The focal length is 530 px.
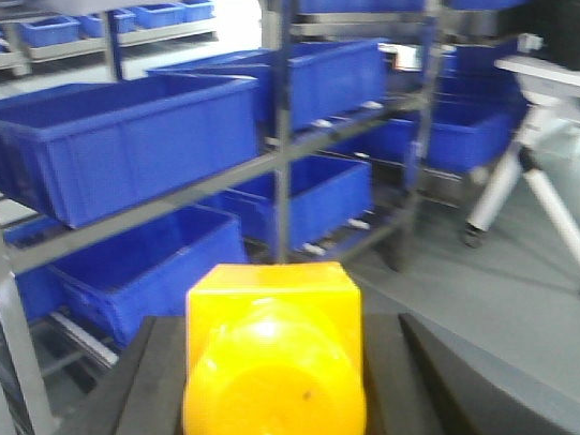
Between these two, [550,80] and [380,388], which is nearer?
[380,388]

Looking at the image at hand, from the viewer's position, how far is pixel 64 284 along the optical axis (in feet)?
4.286

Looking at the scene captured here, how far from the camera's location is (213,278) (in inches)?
4.14

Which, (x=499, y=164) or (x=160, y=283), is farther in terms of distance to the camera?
(x=499, y=164)

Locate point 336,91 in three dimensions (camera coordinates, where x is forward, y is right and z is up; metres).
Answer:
(1.451, 0.126, 0.345)

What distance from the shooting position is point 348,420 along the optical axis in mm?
80

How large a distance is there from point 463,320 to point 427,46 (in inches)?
34.94

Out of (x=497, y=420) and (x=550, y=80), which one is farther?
(x=550, y=80)

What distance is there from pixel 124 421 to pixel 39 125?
112.6cm

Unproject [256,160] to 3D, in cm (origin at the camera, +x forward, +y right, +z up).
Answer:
(116.6, -7.3, 12.7)

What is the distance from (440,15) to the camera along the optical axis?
160.0 centimetres

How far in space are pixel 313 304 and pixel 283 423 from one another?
2.2 cm

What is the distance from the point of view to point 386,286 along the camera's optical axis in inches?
75.42

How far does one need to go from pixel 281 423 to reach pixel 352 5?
81.65 inches

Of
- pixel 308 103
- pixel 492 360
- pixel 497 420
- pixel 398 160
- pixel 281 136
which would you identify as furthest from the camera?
pixel 398 160

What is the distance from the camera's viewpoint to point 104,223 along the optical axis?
916 mm

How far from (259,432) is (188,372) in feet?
0.082

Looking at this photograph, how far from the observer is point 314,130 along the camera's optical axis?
1.357 m

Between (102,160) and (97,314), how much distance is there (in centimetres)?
49.2

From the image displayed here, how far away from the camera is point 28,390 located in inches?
36.63

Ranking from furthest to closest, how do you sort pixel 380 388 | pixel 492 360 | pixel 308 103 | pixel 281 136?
1. pixel 492 360
2. pixel 308 103
3. pixel 281 136
4. pixel 380 388

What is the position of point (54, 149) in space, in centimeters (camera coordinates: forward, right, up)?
(81.5, -36.5, 10.5)

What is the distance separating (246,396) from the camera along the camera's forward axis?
0.077 meters
